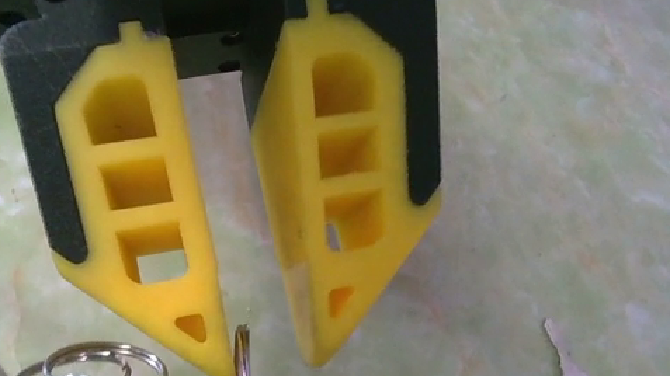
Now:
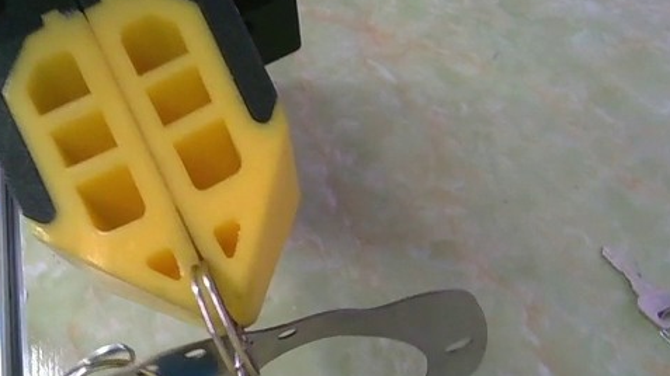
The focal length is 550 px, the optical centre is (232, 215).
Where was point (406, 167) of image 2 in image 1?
hidden
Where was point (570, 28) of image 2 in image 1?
[578, 90]
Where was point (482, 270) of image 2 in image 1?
[434, 313]
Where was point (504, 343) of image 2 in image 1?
out of view
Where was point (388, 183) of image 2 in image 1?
hidden
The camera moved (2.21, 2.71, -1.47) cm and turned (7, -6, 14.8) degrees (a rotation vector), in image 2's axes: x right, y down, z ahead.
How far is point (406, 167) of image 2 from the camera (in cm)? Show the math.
Match in image 1: hidden, so can't triangulate
Depth by eye ≈ 35.4 cm
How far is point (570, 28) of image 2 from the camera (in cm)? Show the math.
Match in image 1: (578, 90)
Lens distortion: small
Without the rotation = (578, 90) rotated by (-7, 6, -14.8) degrees = (613, 58)
Parallax in x = 613 − 570 = 43 px
Pixels from centre = 613 − 232 = 381 px
Depth = (focal length × move right − pixels from centre × move ahead) / parallax = (550 × 2.21 − 381 × (-1.47)) / 43 = (1215.5 − (-560.07)) / 43 = 1775.57 / 43 = 41.3 cm
